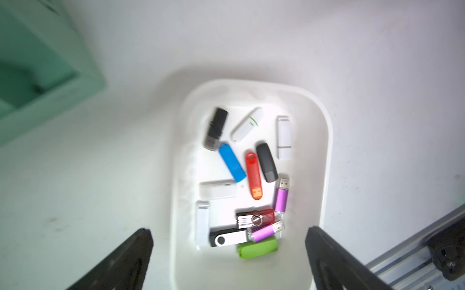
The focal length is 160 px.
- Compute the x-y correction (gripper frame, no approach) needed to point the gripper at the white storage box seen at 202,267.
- left: 4.3 cm; down: 18.2 cm
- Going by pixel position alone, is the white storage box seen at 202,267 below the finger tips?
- yep
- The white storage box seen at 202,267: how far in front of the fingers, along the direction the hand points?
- 7.9 cm
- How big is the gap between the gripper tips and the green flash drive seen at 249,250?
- 17.5 cm
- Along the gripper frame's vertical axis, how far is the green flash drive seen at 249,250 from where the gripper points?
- down: 15.1 cm
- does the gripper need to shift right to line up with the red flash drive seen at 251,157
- yep
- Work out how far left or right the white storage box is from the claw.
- left: 4.3 cm
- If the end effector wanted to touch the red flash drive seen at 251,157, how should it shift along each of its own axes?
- right: 2.9 cm; down: 3.5 cm; forward: 13.8 cm
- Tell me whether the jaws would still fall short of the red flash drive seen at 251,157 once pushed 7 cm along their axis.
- yep
